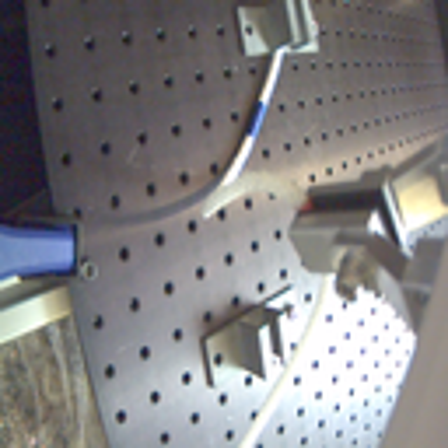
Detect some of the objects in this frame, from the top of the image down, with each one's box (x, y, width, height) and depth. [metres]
gray metal bracket: [238, 0, 80, 56]; 0.257 m
white cable: [217, 46, 70, 143]; 0.261 m
gray metal bracket: [203, 287, 98, 98]; 0.244 m

